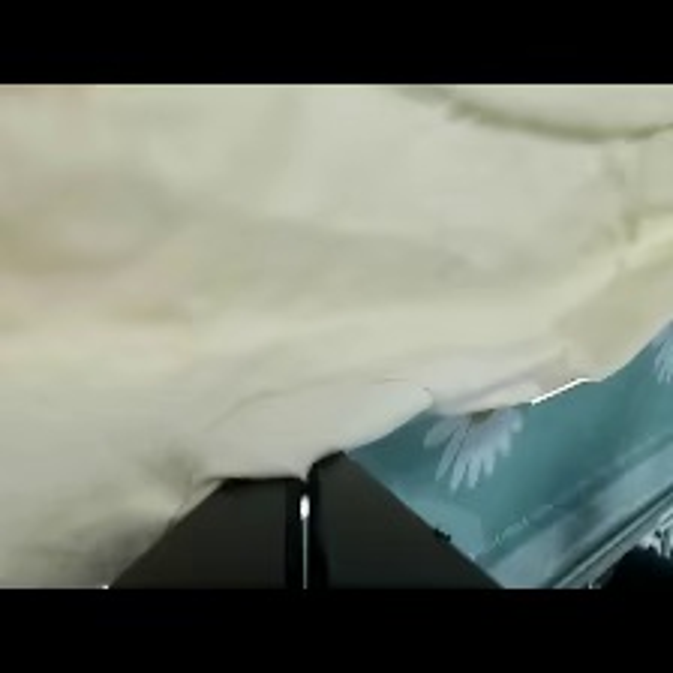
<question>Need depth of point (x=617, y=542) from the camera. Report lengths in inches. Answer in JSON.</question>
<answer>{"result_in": 26.3}</answer>
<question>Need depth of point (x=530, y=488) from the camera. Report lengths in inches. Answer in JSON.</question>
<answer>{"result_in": 21.0}</answer>
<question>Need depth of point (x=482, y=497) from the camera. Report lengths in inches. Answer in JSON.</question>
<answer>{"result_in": 19.2}</answer>
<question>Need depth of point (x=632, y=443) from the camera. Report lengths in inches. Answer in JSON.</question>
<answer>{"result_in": 25.7}</answer>
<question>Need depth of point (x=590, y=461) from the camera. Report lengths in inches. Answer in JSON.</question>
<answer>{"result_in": 23.5}</answer>
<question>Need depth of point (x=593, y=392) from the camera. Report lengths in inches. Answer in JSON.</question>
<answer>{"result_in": 22.5}</answer>
